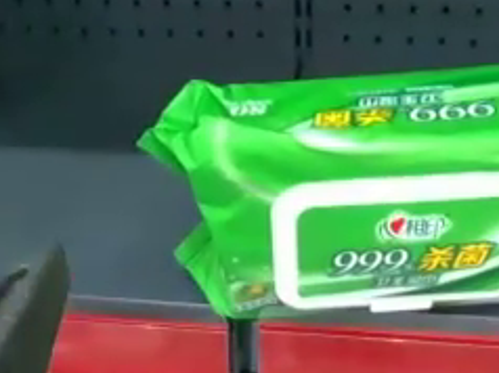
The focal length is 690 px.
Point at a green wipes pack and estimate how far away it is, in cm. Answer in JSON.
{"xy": [409, 191], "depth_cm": 28.2}
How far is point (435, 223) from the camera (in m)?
0.294
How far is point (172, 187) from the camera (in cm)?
43.3
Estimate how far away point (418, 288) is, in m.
0.322
